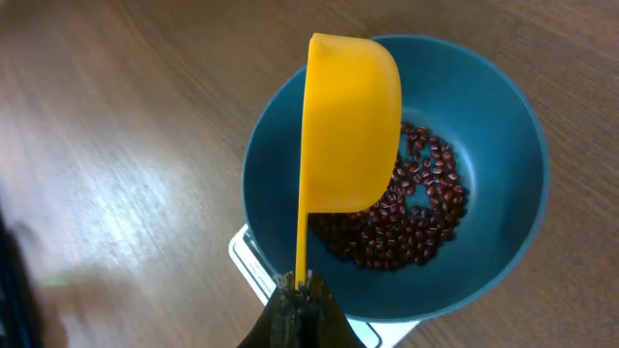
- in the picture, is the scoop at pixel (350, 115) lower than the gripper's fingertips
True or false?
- False.
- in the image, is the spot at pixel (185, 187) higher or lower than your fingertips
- In the image, the spot at pixel (185, 187) appears higher than the fingertips.
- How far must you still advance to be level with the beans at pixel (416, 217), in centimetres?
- Roughly 12cm.
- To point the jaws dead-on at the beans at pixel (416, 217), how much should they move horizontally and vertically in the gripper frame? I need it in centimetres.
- Shift 8cm right and 5cm down.
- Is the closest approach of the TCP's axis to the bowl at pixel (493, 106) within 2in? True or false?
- False.
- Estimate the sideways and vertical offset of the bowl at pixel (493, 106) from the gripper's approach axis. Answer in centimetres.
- Shift 11cm right and 3cm up.
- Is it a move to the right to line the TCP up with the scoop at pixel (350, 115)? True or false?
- True.
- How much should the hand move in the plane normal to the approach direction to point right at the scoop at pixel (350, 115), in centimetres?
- Move 1cm right and 5cm up.
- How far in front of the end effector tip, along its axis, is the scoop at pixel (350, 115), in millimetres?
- 26mm ahead.
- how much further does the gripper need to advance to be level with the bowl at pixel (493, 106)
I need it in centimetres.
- Close to 11cm.
